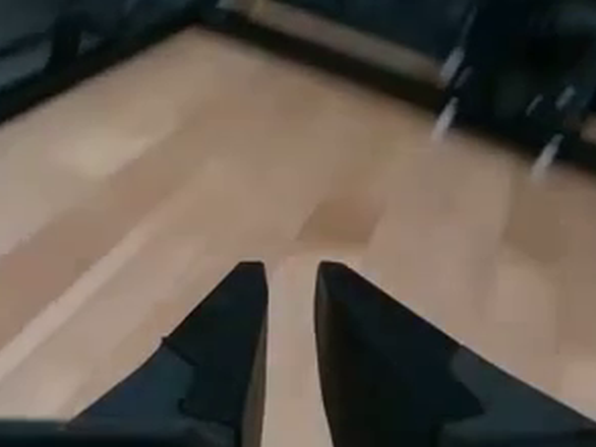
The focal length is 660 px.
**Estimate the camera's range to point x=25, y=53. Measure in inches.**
Approx. 103.9 in

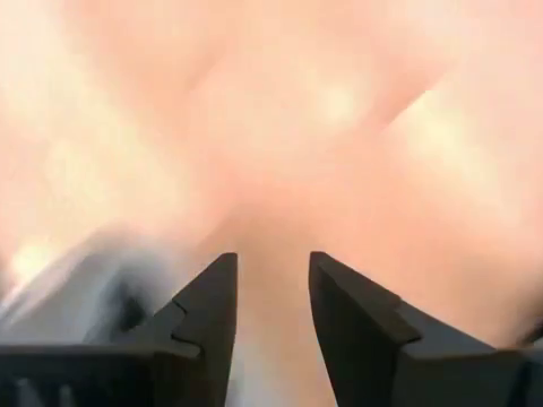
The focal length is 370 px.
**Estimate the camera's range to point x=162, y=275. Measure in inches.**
Approx. 11.1 in

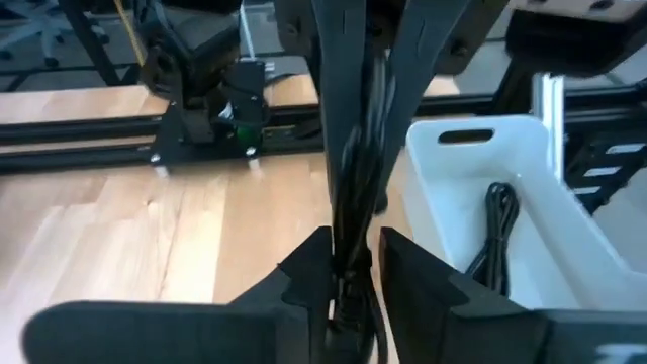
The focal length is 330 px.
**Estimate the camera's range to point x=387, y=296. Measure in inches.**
Approx. 3.6 in

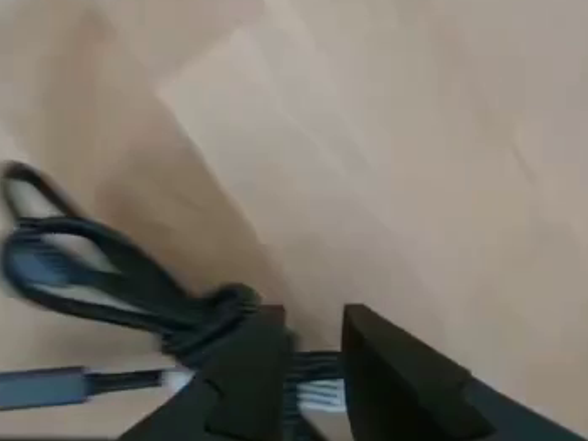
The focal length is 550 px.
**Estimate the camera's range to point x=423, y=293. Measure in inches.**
Approx. 7.9 in

